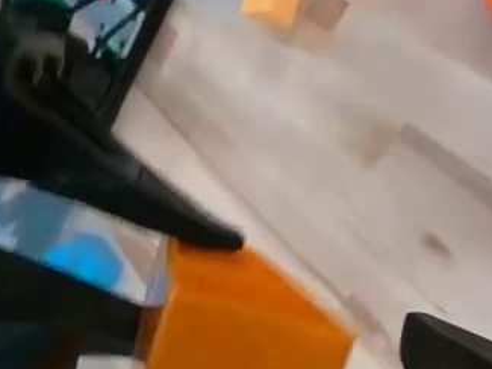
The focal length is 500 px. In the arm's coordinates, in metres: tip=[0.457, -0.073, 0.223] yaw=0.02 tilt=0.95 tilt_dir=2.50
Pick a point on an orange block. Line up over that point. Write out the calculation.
Orange block: pixel (242, 348)
Where the gripper would land: (252, 338)
Gap right in the image: about 0.014 m, ignoring height (the point only appears left of the landing spot because of the viewpoint)
Gap up in the image: about -0.001 m
Image right, in the arm's axes = (cos(yaw), sin(yaw)) = (cos(0.02), sin(0.02)) = (1.000, 0.020)
Image up, in the arm's axes = (-sin(yaw), cos(yaw)) = (-0.020, 1.000)
Move = gap right * image right + gap up * image up = 0.014 * (1.000, 0.020) + (-0.001) * (-0.020, 1.000) = (0.014, -0.001) m
New position = tip + move = (0.457, -0.073) + (0.014, -0.001) = (0.471, -0.074) m
Distance to move = sqrt(0.014^2 + (-0.001)^2) = 0.014 m
Already lined up (within 0.02 m)? 0.014 < 0.02, so yes
